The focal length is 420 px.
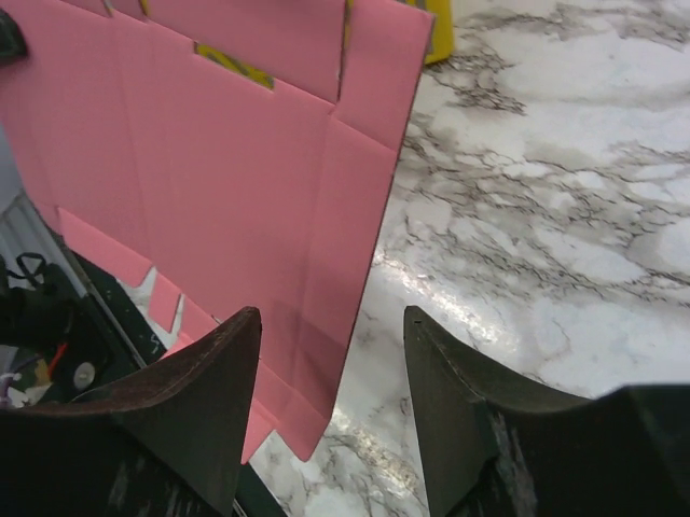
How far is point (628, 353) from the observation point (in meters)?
0.271

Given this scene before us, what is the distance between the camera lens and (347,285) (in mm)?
131

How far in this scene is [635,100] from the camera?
327 millimetres

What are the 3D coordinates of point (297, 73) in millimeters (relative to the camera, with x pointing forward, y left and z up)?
(107, 13, 47)

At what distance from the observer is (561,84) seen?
35.7 centimetres

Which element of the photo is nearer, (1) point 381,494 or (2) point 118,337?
(1) point 381,494

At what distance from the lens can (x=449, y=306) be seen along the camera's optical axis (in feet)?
1.077

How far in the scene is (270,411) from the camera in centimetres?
19.5

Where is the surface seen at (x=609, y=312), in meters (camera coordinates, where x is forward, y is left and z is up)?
(0.284, -0.177, -0.035)

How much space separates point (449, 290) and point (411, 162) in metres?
0.129

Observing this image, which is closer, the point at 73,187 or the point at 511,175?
the point at 73,187

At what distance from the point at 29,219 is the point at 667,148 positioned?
77.2 cm

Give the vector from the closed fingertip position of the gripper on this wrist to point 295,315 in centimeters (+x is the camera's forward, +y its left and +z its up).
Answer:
(0.5, 1.3, 0.0)

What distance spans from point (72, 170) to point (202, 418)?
0.178 metres

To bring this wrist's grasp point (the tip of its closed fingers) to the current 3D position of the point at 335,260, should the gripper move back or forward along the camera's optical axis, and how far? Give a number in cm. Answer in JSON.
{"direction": "back", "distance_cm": 2.0}

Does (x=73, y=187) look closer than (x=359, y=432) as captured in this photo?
Yes

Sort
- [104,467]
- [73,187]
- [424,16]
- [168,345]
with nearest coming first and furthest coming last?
[104,467] < [424,16] < [73,187] < [168,345]

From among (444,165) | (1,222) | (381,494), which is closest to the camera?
(381,494)

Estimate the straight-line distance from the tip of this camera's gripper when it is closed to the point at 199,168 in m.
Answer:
0.070

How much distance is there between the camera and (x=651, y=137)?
31.3 cm

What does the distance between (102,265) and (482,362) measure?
223 millimetres

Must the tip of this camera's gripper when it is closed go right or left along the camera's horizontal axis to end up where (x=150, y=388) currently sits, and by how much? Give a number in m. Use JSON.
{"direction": "left", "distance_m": 0.032}

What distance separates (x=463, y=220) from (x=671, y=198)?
14.3 cm

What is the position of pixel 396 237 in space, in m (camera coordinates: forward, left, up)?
(0.368, -0.042, 0.020)

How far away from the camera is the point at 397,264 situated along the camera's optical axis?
35.8cm

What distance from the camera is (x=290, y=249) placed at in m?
0.140

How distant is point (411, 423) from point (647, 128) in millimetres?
284
